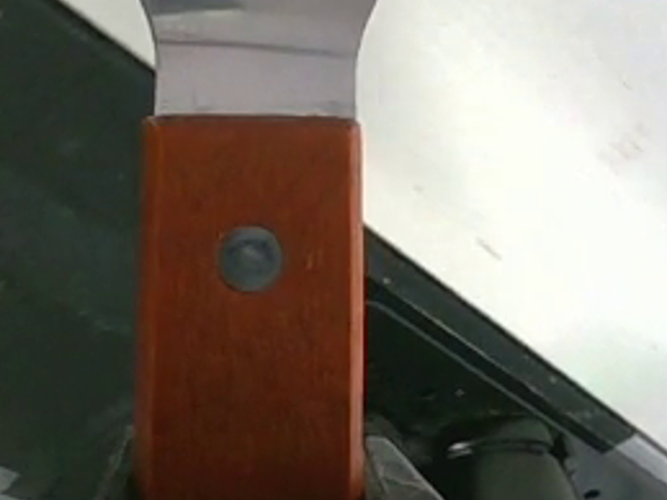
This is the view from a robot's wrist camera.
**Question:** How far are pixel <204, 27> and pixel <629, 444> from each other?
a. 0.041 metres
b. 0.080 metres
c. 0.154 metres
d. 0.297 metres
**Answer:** d

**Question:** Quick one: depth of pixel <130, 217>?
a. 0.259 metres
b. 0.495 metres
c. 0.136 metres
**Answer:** a

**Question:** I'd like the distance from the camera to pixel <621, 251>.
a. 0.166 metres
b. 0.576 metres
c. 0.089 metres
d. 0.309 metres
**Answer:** d

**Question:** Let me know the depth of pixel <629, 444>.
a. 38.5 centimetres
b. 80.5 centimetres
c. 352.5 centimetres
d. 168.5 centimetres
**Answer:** a

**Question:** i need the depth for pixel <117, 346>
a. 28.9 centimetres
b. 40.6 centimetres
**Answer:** a

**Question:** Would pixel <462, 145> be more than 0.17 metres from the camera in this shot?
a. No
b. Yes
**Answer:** b

